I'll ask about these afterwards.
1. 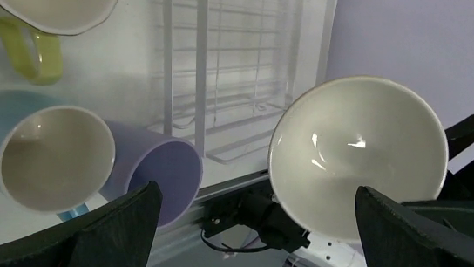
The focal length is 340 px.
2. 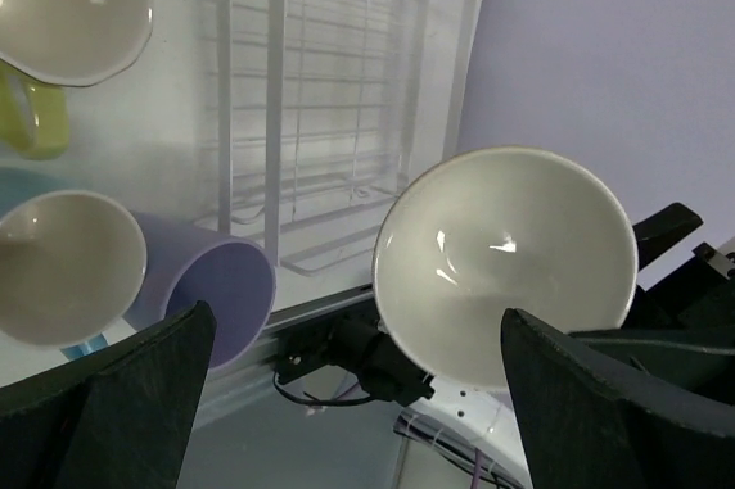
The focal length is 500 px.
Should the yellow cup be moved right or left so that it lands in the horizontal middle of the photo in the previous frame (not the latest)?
right
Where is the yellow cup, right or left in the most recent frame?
left
